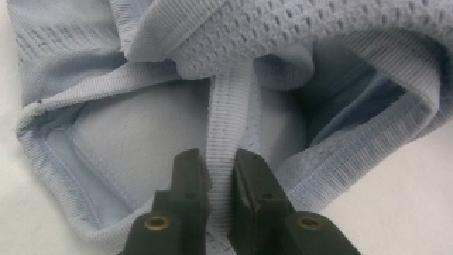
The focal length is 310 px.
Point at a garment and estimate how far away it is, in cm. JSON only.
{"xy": [154, 96], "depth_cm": 14.4}
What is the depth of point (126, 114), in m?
0.140
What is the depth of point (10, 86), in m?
0.148
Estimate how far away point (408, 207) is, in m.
0.215
